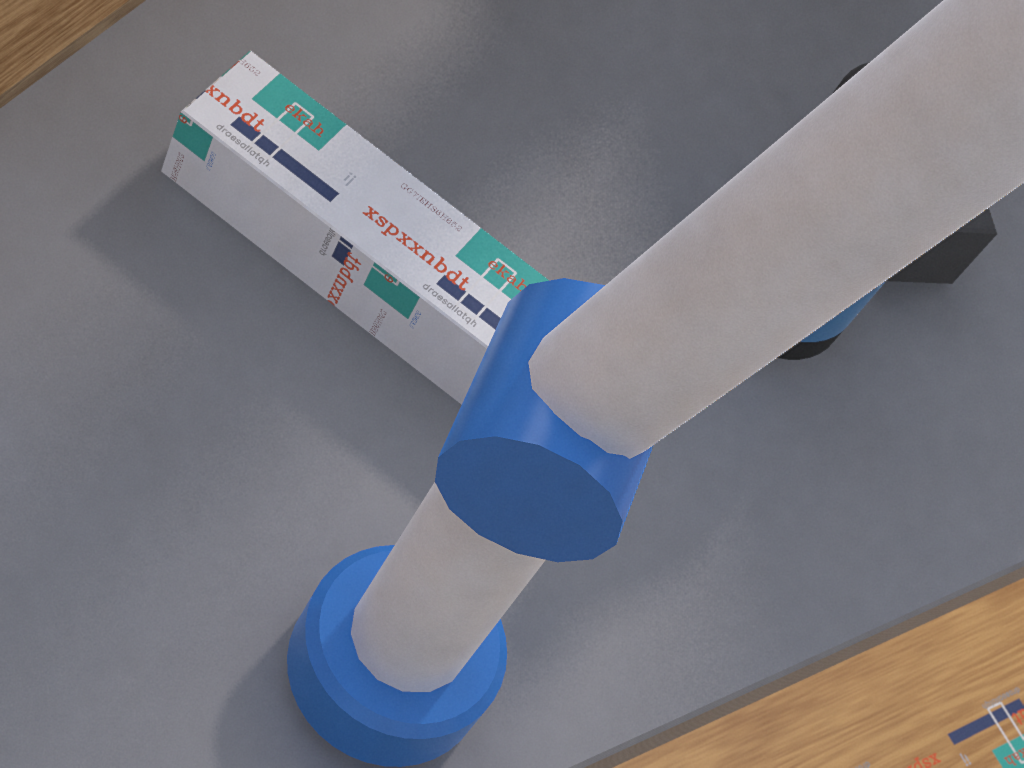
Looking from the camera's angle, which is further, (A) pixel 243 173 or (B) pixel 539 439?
(A) pixel 243 173

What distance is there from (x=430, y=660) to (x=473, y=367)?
0.150m

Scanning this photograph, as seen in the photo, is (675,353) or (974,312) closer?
(675,353)

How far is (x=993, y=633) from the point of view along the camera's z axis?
2058 mm

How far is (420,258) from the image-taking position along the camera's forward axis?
2.728 feet

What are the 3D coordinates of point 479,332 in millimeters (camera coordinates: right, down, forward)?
(-12, -20, 823)

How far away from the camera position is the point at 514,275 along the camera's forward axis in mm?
842

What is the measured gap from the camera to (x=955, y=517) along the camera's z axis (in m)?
0.906

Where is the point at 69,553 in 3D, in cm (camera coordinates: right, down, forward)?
(-15.8, 6.0, 76.7)

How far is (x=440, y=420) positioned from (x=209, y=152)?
0.453 feet

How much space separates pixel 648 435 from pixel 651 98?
1.337 feet

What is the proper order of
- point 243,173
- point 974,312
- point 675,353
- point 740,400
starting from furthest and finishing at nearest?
point 974,312
point 740,400
point 243,173
point 675,353

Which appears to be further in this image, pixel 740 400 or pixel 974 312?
pixel 974 312

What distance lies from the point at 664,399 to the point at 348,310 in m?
0.304

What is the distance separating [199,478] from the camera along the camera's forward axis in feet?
2.623

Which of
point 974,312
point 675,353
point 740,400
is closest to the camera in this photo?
point 675,353

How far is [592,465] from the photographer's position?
59.3 cm

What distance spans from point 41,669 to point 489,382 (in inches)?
8.90

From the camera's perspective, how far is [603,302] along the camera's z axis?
57.6cm

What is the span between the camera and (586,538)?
616mm

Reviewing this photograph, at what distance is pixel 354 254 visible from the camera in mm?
828

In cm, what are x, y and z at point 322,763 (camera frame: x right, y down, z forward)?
(-6.7, 13.4, 75.8)

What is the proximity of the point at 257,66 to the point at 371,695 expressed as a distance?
0.869 feet
